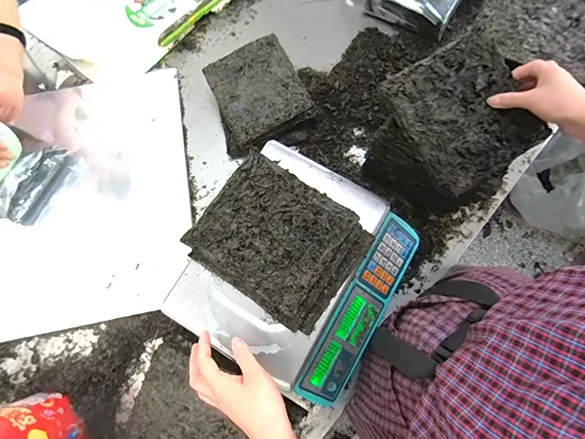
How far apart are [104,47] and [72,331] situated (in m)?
0.66

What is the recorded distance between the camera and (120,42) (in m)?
0.77

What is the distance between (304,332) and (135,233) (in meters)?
0.45

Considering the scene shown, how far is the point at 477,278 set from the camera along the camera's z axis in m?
0.45

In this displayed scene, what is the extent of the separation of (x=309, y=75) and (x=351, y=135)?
19.2 centimetres

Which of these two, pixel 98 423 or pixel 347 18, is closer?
pixel 98 423

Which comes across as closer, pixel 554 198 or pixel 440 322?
pixel 440 322

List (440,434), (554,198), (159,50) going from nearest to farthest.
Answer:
(440,434), (159,50), (554,198)

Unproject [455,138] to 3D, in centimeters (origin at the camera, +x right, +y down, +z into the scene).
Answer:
(24.1, -12.0, 47.0)

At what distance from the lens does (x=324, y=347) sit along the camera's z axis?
49.6 cm

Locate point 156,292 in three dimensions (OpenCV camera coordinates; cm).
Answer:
(-27.8, 14.9, 65.3)

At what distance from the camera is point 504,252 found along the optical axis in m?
1.40

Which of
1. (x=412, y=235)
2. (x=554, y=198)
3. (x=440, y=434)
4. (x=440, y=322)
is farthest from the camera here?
(x=554, y=198)

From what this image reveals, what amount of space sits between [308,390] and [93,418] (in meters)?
0.41

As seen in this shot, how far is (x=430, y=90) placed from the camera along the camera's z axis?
473 millimetres

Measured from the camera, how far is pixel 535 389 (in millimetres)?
223

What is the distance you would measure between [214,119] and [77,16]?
443mm

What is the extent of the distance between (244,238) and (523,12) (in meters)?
0.58

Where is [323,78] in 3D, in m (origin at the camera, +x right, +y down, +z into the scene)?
(0.075, -0.340, 0.765)

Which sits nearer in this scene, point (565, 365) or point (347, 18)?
point (565, 365)

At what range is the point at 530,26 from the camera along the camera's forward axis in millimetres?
507

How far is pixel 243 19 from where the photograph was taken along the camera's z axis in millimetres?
827

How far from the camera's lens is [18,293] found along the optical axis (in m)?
0.67
